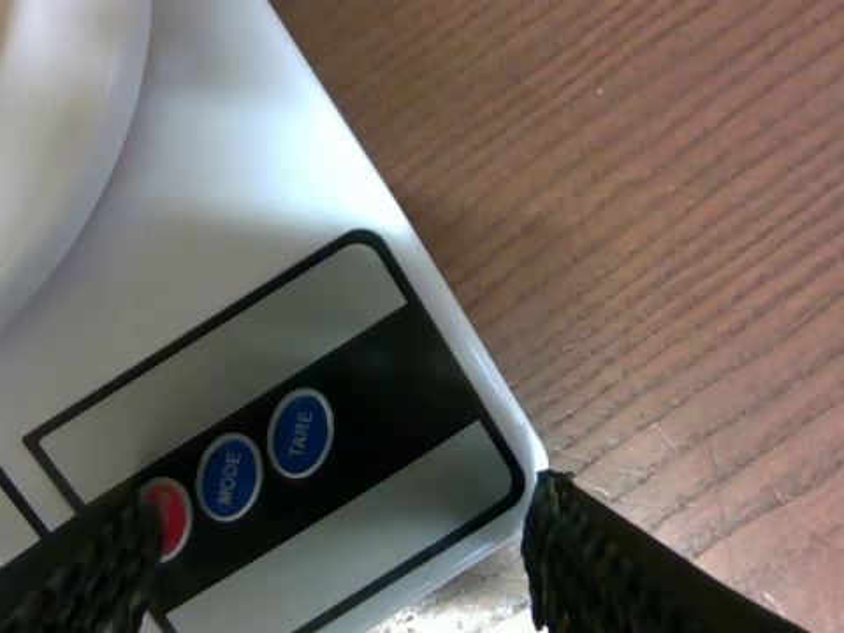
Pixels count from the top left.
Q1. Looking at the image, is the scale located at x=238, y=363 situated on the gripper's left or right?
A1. left

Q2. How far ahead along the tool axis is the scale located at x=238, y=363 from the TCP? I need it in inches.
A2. 0.4

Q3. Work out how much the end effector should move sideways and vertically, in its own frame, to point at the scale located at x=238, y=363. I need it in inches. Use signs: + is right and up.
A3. -0.6, 0.9

